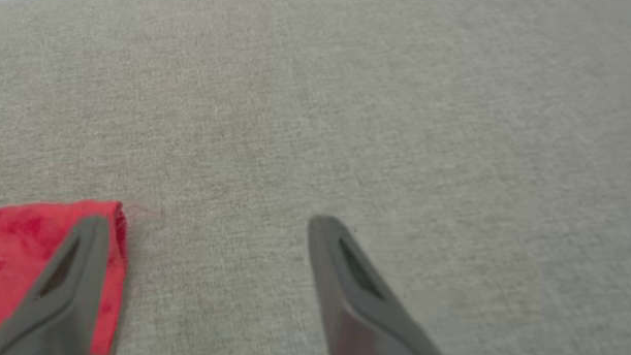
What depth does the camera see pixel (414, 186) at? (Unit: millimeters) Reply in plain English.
201 mm.
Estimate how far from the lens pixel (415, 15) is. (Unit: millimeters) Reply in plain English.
Close to 290 mm.
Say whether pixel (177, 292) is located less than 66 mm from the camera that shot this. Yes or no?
no
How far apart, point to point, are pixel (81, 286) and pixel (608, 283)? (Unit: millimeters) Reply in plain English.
They're about 167 mm apart.
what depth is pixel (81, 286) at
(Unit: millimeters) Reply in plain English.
That's 79 mm.
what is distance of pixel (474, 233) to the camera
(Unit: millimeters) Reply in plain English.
I'd say 189 mm.
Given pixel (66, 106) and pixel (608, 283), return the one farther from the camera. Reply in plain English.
Pixel (66, 106), I'd say.
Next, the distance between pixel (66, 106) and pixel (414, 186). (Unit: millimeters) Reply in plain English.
Around 161 mm, point to point.
